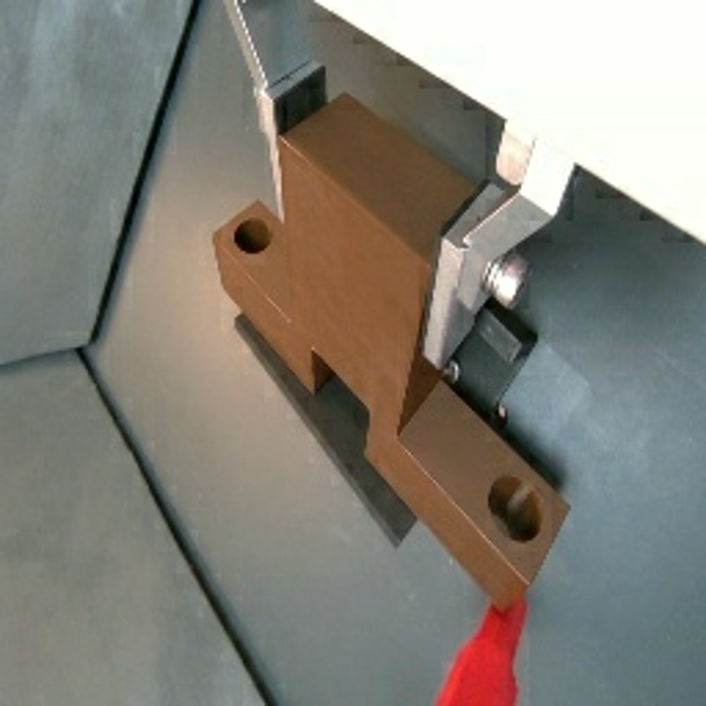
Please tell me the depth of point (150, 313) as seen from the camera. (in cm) 32.2 cm.
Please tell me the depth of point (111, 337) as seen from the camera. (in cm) 35.0 cm.
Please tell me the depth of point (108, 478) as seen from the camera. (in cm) 32.5 cm.
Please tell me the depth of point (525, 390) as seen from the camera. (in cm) 19.2 cm.
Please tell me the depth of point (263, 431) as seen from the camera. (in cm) 27.1 cm.
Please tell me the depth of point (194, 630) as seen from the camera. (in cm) 28.5 cm.
